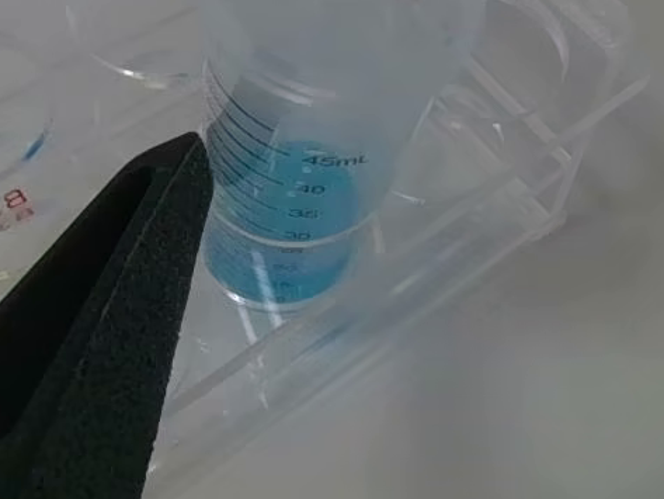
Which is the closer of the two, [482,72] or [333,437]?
[333,437]

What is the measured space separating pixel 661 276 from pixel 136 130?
0.134 meters

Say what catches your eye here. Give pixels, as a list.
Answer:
- clear rack (536, 113)

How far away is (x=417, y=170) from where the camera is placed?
0.228 metres

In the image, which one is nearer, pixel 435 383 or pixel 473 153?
pixel 435 383

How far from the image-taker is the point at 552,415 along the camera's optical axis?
0.658 feet

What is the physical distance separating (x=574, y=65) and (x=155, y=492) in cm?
15.2

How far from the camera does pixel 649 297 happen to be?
0.213 meters

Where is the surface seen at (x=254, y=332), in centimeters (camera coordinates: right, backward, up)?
(-1.5, -20.6, -1.8)

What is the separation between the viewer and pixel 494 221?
0.222m

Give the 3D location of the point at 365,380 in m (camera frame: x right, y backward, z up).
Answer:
(0.008, -0.205, -0.029)

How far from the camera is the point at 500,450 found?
197 mm

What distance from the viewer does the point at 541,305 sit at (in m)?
0.212

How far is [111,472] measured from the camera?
9.1 cm

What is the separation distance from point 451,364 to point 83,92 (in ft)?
0.376

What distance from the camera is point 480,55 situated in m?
0.246

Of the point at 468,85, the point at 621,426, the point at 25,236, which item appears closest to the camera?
the point at 621,426

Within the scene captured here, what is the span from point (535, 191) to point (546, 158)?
0.011m
